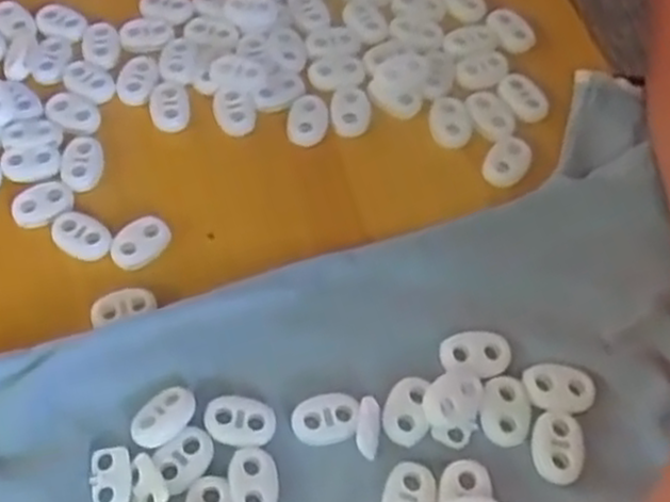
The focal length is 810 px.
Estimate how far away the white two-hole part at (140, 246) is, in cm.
28.6
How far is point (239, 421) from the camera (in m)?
0.252
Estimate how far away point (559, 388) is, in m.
0.256
